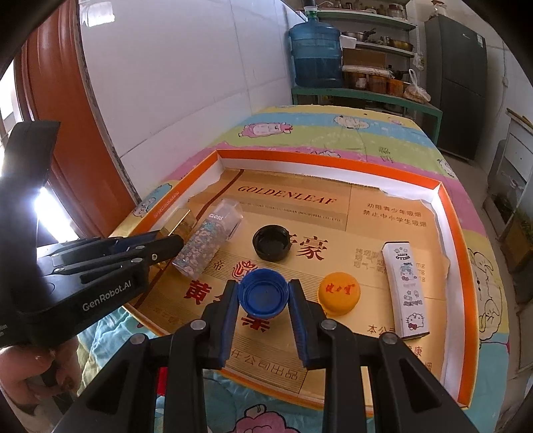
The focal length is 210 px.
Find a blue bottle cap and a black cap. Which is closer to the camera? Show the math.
Blue bottle cap: at (263, 293), depth ≈ 12.0 cm
Black cap: at (271, 241), depth ≈ 16.8 cm
Depths: 12.0 < 16.8
Closer to the camera: blue bottle cap
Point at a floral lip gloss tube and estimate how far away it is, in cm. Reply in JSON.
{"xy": [207, 245], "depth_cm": 16.4}
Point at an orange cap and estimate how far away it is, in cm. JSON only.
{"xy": [339, 293], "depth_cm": 12.6}
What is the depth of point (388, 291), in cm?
13.0
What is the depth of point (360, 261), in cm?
15.0
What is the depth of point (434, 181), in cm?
17.0
